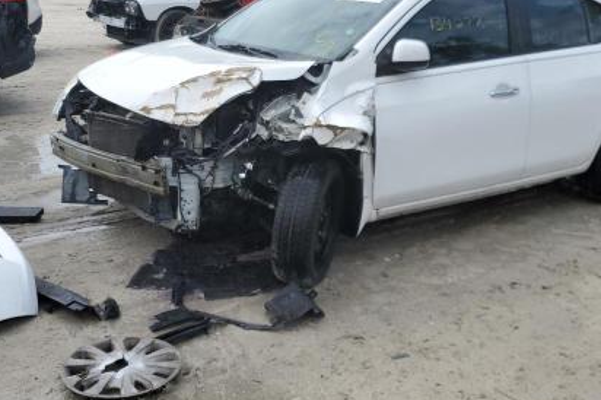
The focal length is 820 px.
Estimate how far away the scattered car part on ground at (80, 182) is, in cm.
491.4
